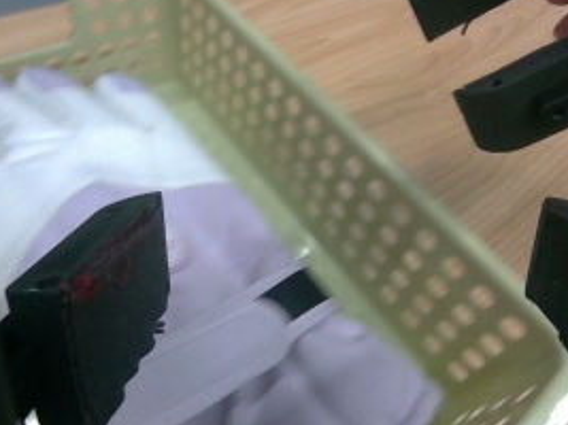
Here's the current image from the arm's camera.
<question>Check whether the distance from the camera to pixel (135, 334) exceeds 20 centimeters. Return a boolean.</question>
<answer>False</answer>
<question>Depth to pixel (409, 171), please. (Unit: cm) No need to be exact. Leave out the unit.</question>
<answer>30</answer>
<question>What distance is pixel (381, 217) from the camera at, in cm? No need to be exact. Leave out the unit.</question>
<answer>20</answer>
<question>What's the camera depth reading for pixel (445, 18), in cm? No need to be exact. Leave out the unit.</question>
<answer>19</answer>
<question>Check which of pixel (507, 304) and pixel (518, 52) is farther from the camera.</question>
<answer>pixel (518, 52)</answer>
